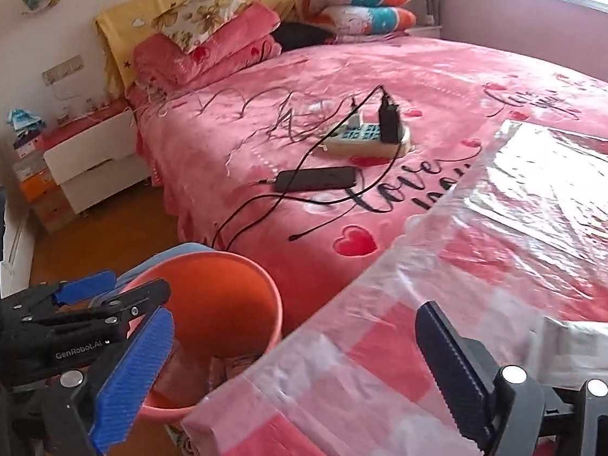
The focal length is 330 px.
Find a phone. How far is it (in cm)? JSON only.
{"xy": [316, 180], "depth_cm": 55.6}
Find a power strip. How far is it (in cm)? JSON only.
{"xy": [364, 137], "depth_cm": 63.1}
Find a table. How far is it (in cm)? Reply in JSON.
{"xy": [536, 239], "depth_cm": 23.8}
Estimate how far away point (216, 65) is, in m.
1.38
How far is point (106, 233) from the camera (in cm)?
140.9
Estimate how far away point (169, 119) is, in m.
1.08
